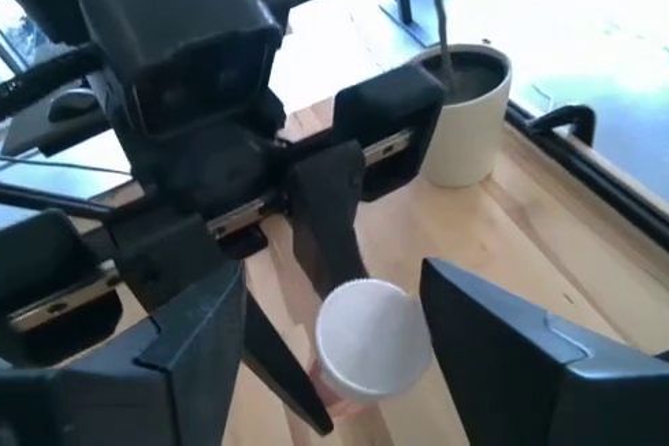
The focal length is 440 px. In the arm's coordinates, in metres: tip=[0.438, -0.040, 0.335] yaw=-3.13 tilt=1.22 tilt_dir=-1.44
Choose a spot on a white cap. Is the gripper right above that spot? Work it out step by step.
White cap: pixel (374, 345)
Going straight down, the gripper lands at: (344, 281)
Gap right in the picture: about 0.004 m
Gap up in the picture: about -0.014 m
Picture right, in the arm's axes = (cos(yaw), sin(yaw)) = (cos(-3.13), sin(-3.13)) = (-1.000, -0.012)
Picture up, in the arm's axes = (-sin(yaw), cos(yaw)) = (0.012, -1.000)
Move = gap right * picture right + gap up * picture up = 0.004 * (-1.000, -0.012) + (-0.014) * (0.012, -1.000) = (-0.004, 0.014) m
New position = tip + move = (0.438, -0.040) + (-0.004, 0.014) = (0.434, -0.026) m
Length of the move = sqrt((-0.004)^2 + 0.014^2) = 0.015 m
Lined up (within 0.02 m)? 0.015 < 0.02, so yes
